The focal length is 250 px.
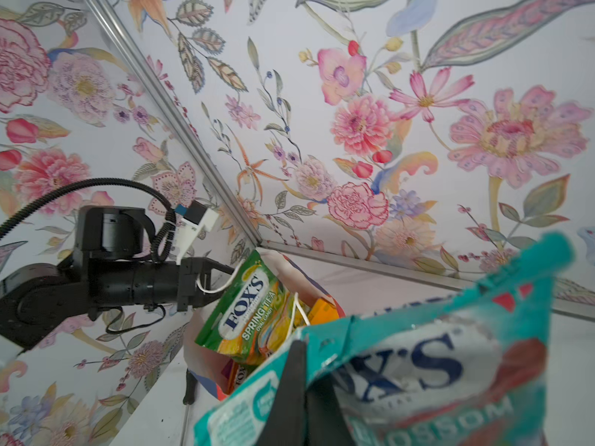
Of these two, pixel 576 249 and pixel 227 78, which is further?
pixel 227 78

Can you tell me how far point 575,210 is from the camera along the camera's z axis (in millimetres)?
358

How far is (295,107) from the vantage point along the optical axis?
0.49 metres

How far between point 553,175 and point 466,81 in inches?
7.07

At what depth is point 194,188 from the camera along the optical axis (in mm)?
766

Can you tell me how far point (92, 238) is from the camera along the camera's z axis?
311 millimetres

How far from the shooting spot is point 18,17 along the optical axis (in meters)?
0.47

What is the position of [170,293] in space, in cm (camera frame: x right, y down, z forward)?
(-17.6, 9.1, 35.5)

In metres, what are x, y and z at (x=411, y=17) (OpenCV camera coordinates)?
(0.147, -0.248, 0.306)

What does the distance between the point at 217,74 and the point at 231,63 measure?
52 millimetres

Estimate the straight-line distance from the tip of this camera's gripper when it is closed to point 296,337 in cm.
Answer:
0.8

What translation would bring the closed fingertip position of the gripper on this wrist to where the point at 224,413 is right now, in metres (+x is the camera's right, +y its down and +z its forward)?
(-0.029, 0.023, 0.004)

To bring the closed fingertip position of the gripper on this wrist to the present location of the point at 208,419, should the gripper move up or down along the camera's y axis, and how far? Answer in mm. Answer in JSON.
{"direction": "down", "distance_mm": 29}

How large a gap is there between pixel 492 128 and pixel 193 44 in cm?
56.5

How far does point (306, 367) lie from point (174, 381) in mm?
727

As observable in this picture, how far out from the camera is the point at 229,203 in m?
0.84

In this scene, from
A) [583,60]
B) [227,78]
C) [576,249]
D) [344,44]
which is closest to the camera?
[583,60]

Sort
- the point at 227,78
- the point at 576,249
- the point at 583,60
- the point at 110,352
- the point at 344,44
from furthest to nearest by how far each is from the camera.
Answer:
the point at 110,352, the point at 227,78, the point at 576,249, the point at 344,44, the point at 583,60

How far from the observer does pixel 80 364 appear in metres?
0.60

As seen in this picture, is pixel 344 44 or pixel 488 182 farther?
pixel 488 182

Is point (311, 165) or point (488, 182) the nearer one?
point (488, 182)

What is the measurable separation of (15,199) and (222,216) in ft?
1.51

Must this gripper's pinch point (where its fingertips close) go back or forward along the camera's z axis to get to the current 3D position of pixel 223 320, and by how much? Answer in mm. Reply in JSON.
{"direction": "forward", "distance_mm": 256}

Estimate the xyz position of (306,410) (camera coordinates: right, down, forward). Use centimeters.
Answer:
(0.2, 4.6, 6.8)

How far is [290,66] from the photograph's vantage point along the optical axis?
1.429ft

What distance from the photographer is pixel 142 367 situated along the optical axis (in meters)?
0.70

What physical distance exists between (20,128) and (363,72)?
0.66 metres
